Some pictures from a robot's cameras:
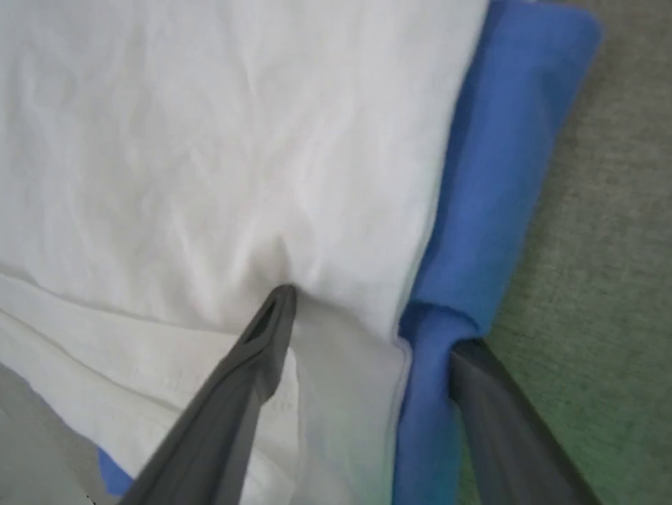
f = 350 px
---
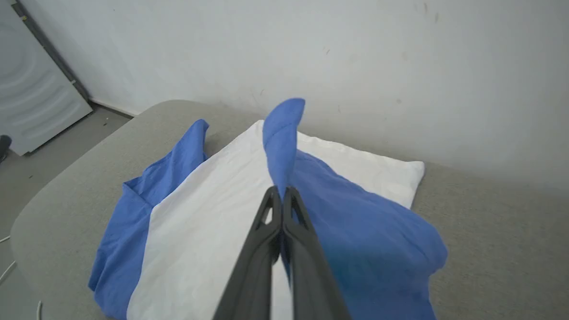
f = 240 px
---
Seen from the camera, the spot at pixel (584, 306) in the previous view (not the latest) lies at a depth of 7.8 cm.
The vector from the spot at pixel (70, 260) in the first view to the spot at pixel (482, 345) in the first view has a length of 17.3 cm.
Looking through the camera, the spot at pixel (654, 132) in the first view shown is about 7.1 cm away.
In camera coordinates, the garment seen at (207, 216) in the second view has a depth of 36.2 cm.
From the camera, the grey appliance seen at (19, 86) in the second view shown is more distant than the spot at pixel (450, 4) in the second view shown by 79.4 cm.
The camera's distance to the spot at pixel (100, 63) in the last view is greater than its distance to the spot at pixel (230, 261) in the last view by 71.4 cm.
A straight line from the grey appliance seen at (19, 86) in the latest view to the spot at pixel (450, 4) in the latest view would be 177.4 cm long.
